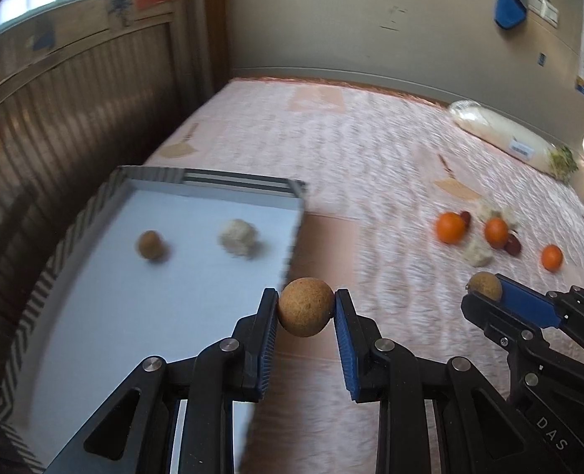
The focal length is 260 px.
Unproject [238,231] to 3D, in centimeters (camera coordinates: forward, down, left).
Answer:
(19.7, -0.5, 4.1)

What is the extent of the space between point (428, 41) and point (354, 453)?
0.874 meters

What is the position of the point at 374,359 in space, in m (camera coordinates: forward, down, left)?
(0.072, 0.039, -0.026)

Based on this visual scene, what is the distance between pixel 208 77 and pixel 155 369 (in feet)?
2.451

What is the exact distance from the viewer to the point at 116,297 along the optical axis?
184 millimetres

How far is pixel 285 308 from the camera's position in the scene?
0.350 feet

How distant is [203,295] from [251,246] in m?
0.059

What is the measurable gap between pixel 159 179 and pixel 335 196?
7.56 inches

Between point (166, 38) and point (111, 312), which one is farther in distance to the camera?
point (166, 38)

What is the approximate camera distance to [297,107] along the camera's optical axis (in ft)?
1.346

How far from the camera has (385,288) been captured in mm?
196

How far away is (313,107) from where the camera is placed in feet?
1.348

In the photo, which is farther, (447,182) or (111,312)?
(447,182)

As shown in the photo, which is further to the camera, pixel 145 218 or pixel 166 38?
pixel 166 38

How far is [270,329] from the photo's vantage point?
91 mm

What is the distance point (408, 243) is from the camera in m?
0.226

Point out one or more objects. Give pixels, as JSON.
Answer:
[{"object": "shallow box", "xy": [31, 310]}]

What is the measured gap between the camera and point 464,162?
32.7 cm
